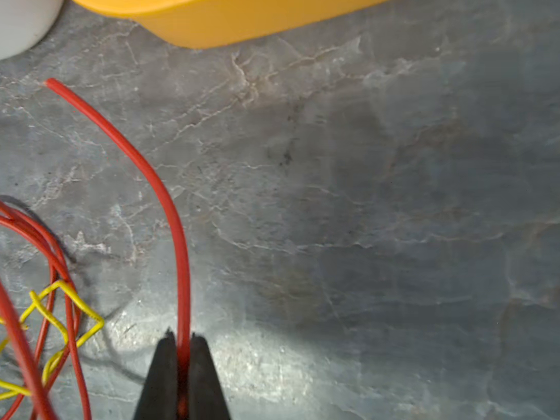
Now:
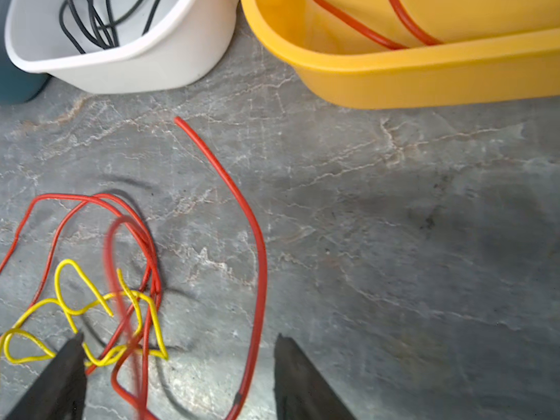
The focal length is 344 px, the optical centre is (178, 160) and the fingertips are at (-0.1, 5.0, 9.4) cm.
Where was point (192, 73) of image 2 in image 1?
[29, 33]
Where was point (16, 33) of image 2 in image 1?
out of view
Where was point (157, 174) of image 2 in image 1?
[17, 160]
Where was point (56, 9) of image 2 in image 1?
out of view
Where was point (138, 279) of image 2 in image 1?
[19, 281]
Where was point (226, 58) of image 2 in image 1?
[66, 8]
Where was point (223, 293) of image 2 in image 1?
[106, 276]
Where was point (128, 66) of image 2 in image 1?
out of view
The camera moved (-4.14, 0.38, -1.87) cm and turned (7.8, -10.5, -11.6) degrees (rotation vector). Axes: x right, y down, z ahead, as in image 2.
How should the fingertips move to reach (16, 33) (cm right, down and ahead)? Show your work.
Match in image 1: out of view, so can't triangulate
Depth: about 24.3 cm
Right of the camera: about -11.5 cm
Down from the camera: about -8.4 cm
Offset = (right, down, depth) - fingertips = (-11.5, -8.4, 24.3) - (-0.1, 5.0, 9.4) = (-11.4, -13.4, 14.9) cm
Would closing now pinch that exact spot? no
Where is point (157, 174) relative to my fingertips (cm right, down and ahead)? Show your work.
Match in image 1: (17, 160)
Lens distortion: small
With the camera's turn undone = (17, 160) rotated by (-7.8, 10.5, 11.6) degrees = (86, 181)
Disparity in x = 86 - 157 = -71 px
Pixels from centre = 86 - 178 = -92 px
Depth = (focal length * move right - pixels from centre * move ahead) / disparity = (344 * (-4.14) - (-92) * (-1.87)) / (-71) = (-1424.16 - 172.04) / (-71) = -1596.2 / (-71) = 22.5 cm
Right of the camera = (x - centre x) * depth / focal length = (157 - 178) * 22.5 / 344 = -1.4 cm
Down from the camera = (y - centre y) * depth / focal length = (174 - 160) * 22.5 / 344 = 0.9 cm
Offset = (right, down, depth) - fingertips = (-1.4, 0.9, 22.5) - (-0.1, 5.0, 9.4) = (-1.3, -4.1, 13.1) cm
Would closing now pinch that exact spot? no
